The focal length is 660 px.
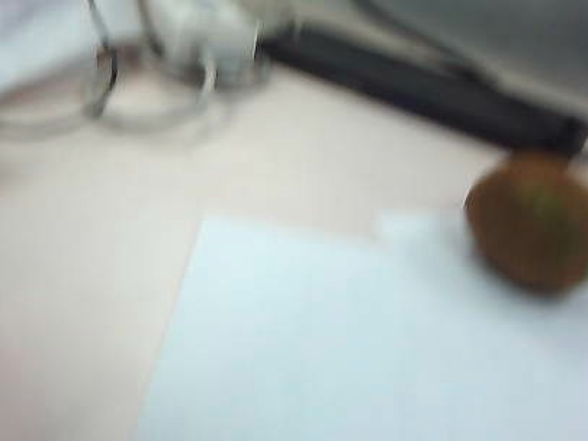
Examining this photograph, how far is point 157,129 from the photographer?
1.333 feet

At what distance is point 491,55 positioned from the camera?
23.25 inches

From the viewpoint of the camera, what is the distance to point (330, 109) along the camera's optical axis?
471 mm

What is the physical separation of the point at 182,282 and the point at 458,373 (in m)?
0.121

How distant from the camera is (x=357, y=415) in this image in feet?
0.801

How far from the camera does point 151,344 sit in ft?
0.838

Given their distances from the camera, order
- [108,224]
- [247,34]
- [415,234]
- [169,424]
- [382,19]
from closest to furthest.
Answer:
1. [169,424]
2. [108,224]
3. [415,234]
4. [247,34]
5. [382,19]

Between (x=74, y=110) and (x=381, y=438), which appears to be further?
(x=74, y=110)

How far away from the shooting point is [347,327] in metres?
0.284

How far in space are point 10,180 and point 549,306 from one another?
0.897ft

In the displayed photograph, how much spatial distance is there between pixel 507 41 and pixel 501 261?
32.6cm

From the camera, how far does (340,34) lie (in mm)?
599

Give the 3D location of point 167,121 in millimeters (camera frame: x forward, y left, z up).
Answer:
(418, 81, 64)

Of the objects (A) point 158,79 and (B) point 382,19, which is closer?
(A) point 158,79

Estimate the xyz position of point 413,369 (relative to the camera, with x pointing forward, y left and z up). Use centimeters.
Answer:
(26.9, -4.7, -6.0)

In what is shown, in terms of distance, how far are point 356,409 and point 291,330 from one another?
1.78 inches

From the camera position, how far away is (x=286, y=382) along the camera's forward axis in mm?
252

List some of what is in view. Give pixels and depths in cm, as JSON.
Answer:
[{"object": "kiwi", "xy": [543, 224], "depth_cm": 30.1}, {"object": "white sheet", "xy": [405, 392], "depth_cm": 25.8}]
